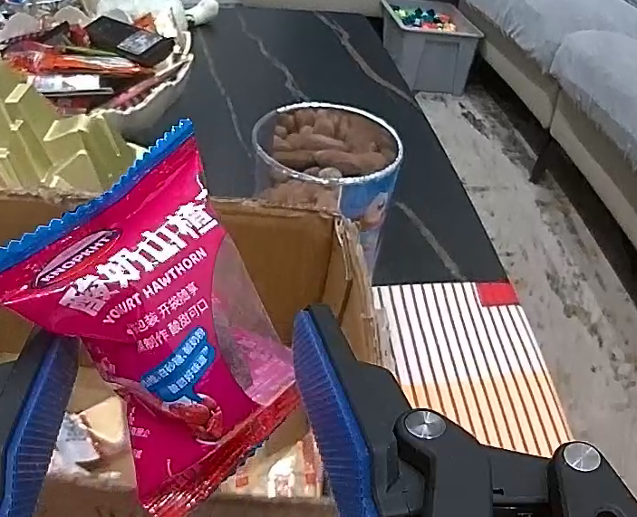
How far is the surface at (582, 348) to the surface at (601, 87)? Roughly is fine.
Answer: 494 mm
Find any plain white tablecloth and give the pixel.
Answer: not in view
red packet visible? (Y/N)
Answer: Y
